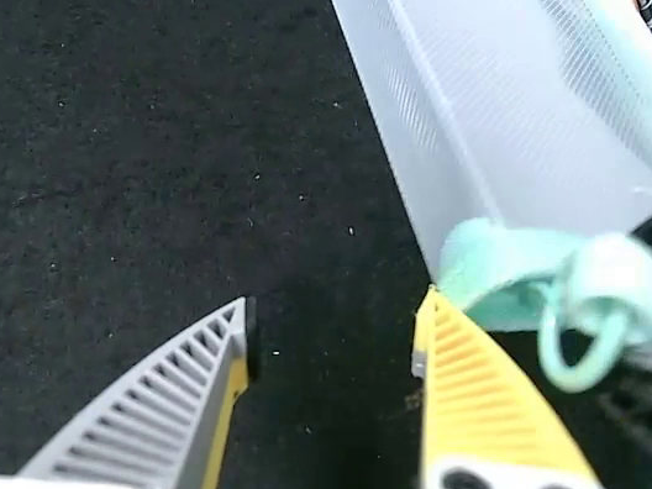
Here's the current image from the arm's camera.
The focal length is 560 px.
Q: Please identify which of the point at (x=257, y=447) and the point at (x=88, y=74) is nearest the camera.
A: Should be the point at (x=257, y=447).
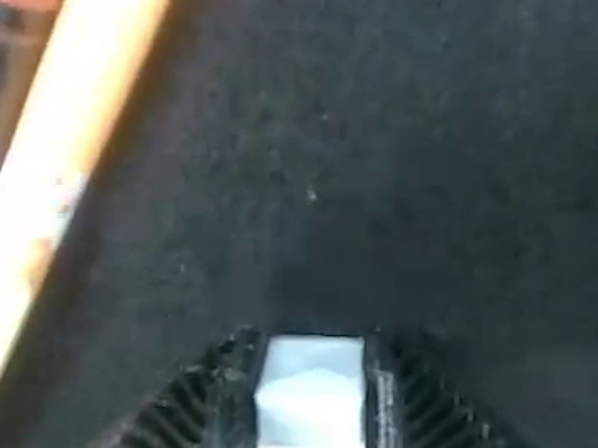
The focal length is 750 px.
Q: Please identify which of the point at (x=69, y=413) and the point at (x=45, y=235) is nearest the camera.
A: Should be the point at (x=45, y=235).
